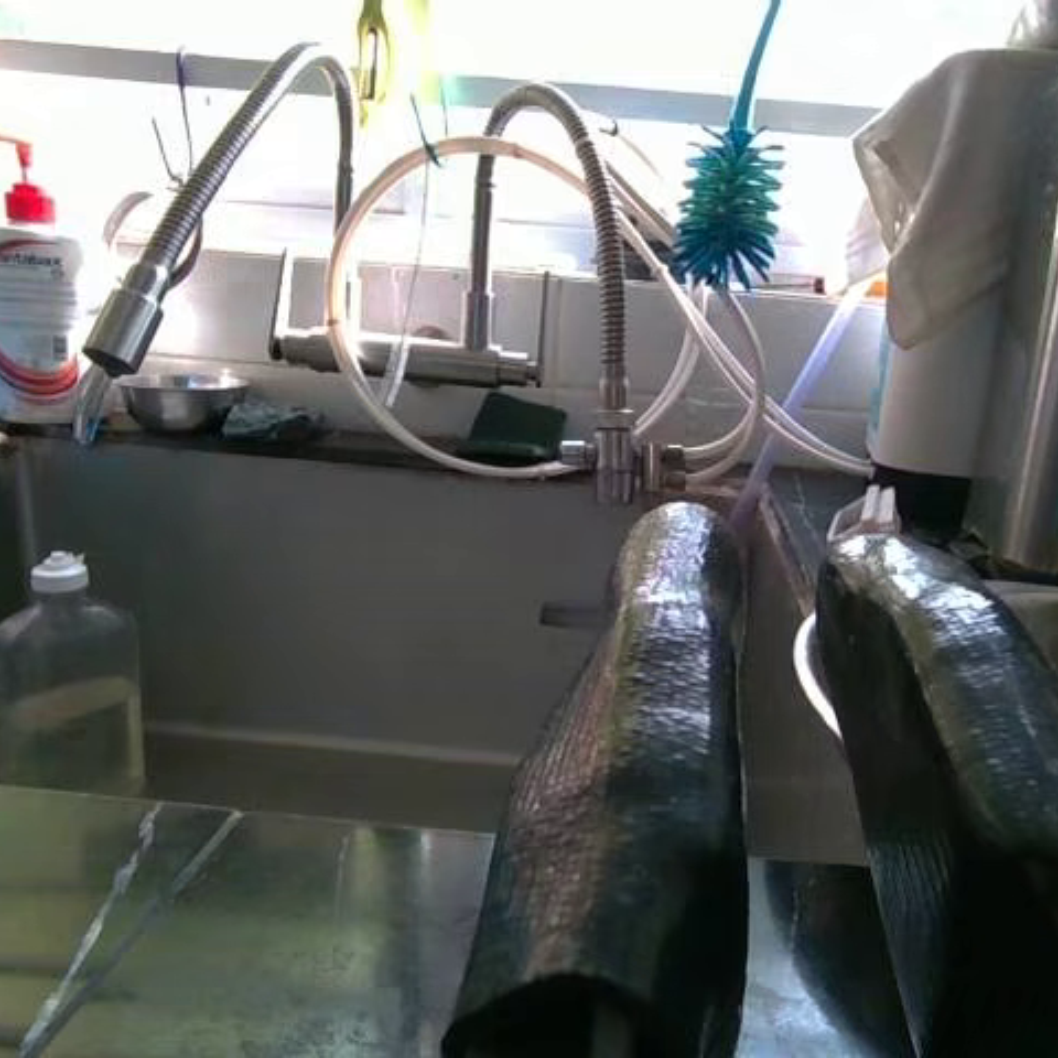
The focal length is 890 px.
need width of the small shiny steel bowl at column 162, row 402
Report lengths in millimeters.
About 40 mm.
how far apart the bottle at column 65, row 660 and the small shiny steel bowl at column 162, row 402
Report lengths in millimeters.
About 181 mm.
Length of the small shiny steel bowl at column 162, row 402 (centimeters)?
About 7.1 cm.
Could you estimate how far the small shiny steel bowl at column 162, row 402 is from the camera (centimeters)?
About 60.5 cm.
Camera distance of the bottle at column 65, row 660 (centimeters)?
About 53.0 cm.
